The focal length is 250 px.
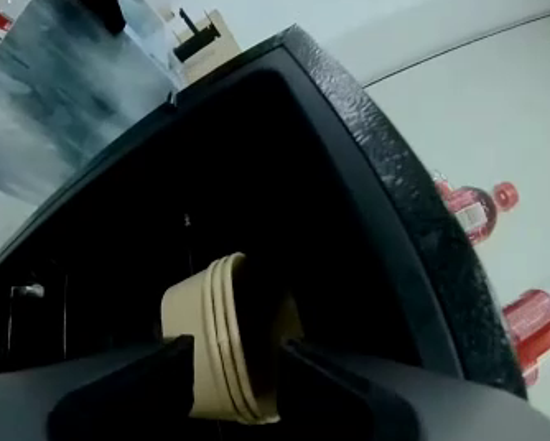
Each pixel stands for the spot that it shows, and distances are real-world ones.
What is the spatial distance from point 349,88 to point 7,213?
3.766 ft

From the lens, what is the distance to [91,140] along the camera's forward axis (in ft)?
2.142

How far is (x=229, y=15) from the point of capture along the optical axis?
0.930 meters

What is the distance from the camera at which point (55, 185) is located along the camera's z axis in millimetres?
730

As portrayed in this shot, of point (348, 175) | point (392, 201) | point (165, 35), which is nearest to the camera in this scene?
point (392, 201)

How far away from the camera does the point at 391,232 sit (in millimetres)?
93

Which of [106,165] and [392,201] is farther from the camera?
[106,165]

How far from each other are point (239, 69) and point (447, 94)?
0.855m

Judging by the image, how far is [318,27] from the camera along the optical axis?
68.5 centimetres

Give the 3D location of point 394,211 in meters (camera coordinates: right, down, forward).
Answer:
(0.044, -0.003, 0.089)

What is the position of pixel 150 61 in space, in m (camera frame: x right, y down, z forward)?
(-0.310, -0.417, 0.529)

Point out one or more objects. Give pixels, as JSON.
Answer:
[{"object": "container", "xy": [224, 341]}]

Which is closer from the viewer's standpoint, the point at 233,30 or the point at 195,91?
the point at 195,91

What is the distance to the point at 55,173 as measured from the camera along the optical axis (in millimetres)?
687

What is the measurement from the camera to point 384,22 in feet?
2.056

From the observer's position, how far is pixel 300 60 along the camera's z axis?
5.34 inches

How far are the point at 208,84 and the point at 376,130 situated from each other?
0.121 m

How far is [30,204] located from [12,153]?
30.0 cm
